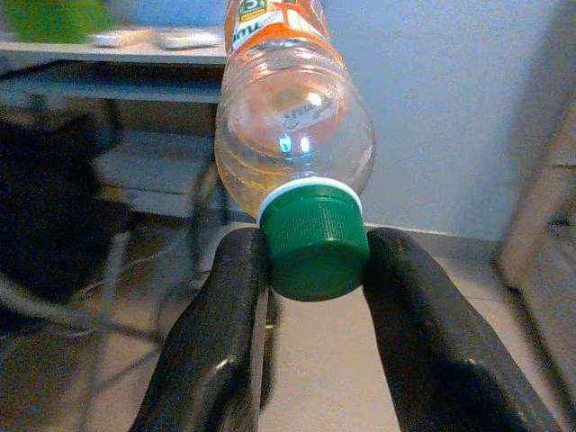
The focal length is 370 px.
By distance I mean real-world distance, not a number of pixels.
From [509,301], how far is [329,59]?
1.136 meters

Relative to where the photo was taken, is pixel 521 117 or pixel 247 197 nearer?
pixel 247 197

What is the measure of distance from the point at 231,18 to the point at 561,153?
0.926 metres

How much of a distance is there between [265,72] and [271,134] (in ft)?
0.097

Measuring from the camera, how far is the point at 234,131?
12.5cm

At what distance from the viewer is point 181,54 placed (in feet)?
2.043

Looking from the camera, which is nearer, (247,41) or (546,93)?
(247,41)

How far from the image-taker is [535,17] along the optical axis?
84.8cm

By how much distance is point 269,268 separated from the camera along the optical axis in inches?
3.48

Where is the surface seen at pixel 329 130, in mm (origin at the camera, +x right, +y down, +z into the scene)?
(13, -26, 117)

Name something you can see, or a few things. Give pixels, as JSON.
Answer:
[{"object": "clear plastic bottle", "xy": [292, 135]}]

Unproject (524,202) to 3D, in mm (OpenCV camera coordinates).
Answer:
(655, -23, 1003)

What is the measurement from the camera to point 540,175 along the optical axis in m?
0.894

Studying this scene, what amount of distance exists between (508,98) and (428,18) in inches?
11.60

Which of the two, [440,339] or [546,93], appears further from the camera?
[546,93]

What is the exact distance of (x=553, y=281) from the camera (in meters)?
0.863

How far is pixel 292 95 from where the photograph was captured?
12.1cm

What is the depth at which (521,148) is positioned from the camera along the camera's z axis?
99.8cm
